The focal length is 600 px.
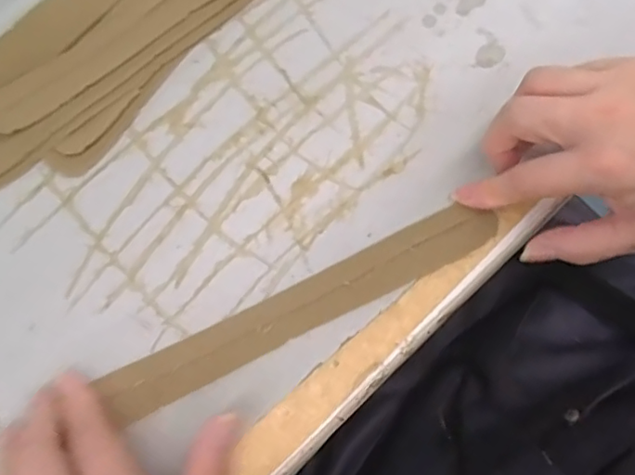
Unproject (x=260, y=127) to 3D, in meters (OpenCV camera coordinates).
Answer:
(-0.033, -0.064, 0.350)

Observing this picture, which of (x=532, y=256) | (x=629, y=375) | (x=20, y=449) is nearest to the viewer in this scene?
(x=20, y=449)

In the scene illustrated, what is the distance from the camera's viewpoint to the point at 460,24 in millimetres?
368

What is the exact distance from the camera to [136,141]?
13.66 inches

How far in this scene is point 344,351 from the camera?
1.028 feet

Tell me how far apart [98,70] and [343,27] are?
0.487 feet

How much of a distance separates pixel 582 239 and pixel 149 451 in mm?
238

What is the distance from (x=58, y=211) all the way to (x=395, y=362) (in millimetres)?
204

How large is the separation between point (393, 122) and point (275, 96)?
72mm

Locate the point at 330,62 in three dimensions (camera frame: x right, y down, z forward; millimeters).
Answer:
(8, -106, 361)

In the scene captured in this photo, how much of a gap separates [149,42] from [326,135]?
11.9 centimetres

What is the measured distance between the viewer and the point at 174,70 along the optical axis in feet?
1.173

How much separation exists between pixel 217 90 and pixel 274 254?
107mm

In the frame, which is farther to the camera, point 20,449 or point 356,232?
point 356,232

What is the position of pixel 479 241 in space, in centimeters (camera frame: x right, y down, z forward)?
(8.9, 0.2, 32.8)

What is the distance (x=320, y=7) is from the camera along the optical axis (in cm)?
37.3

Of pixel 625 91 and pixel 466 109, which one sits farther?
pixel 466 109

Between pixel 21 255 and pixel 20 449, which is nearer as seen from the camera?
pixel 20 449

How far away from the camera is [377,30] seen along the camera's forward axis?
1.204 feet

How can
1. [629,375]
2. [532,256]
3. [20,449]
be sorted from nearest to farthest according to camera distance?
[20,449] → [532,256] → [629,375]

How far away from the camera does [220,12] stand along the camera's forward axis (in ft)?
1.207

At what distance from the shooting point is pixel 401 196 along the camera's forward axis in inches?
13.34

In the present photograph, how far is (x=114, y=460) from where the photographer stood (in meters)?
0.276
